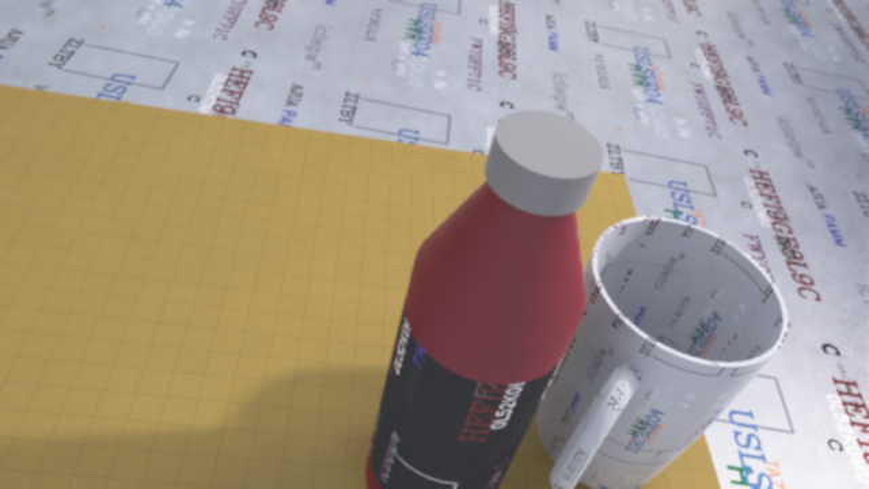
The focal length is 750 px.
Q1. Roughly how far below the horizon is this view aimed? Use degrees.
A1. 43°

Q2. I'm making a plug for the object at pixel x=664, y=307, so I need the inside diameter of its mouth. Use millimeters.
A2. 72 millimetres

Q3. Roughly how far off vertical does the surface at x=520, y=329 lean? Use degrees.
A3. 23°

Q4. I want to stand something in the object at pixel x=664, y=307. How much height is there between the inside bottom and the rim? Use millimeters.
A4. 94 millimetres

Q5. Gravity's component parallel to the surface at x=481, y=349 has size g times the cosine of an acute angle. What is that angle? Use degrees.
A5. 1°

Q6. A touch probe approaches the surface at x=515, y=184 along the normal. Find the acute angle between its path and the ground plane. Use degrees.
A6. 0°

